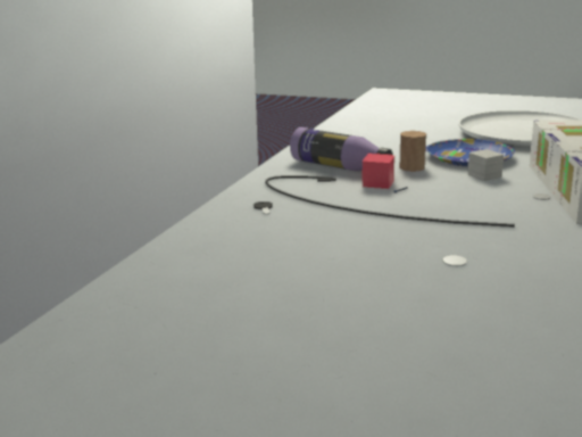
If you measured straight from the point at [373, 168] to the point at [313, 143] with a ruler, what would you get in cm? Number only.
12.9

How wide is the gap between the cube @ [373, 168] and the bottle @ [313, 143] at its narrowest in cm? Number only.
0.6

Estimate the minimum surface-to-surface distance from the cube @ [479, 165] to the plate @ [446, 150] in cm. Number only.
0.5

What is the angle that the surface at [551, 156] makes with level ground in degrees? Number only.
90

